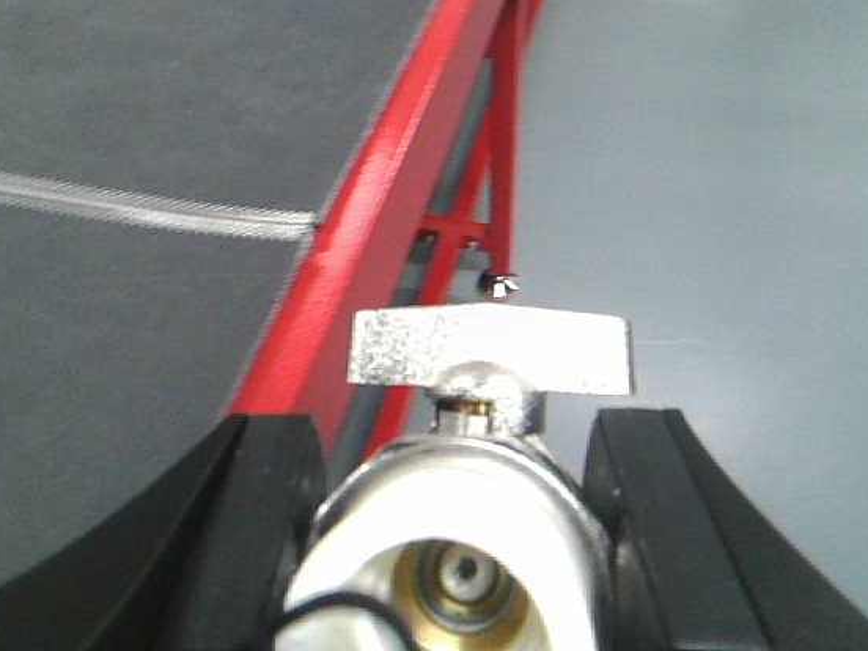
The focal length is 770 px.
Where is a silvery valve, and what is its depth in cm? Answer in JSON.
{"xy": [485, 360], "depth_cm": 15.5}
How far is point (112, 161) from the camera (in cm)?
60.2
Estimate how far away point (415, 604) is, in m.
0.11
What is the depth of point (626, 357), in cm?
17.9
